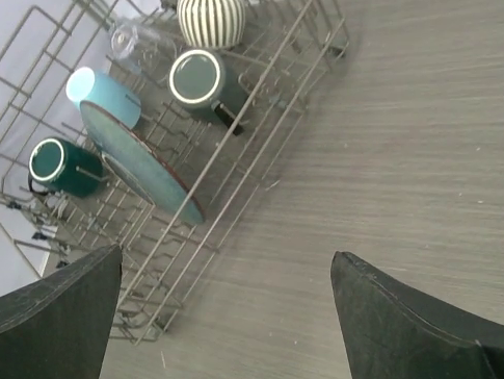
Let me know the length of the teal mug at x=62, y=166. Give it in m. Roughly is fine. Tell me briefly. Looks like 0.12 meters.
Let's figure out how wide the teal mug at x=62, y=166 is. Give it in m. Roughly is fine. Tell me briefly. roughly 0.08 meters
